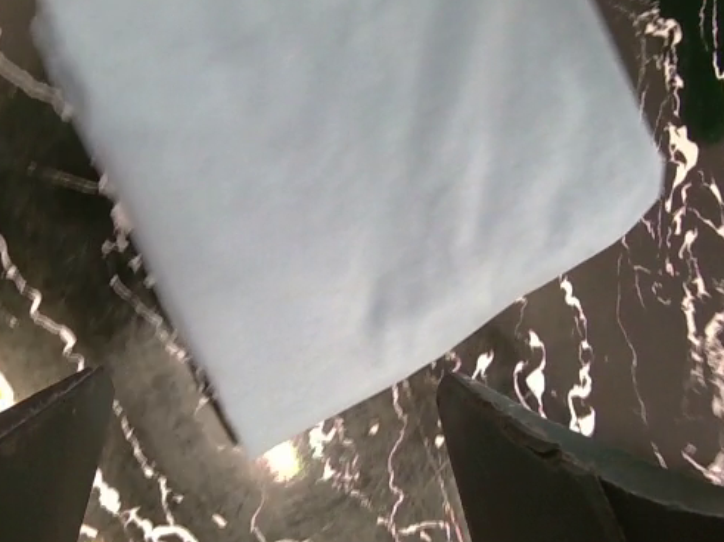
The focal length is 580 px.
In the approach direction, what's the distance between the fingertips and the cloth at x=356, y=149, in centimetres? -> The cloth at x=356, y=149 is 15.4 cm ahead.
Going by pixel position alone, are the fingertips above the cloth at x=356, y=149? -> No.
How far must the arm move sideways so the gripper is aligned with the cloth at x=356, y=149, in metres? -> 0.037 m right, roughly.
